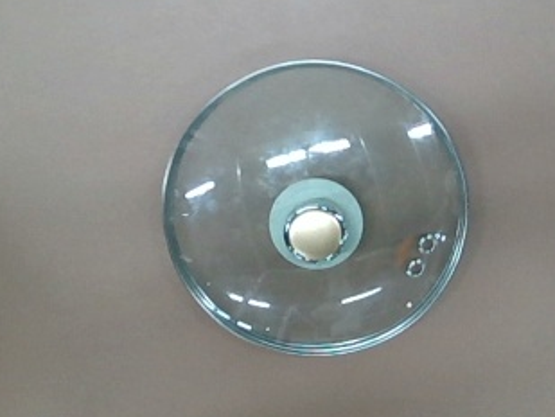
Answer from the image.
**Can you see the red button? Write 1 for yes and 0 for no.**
0

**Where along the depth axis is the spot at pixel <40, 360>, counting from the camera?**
60.0 cm.

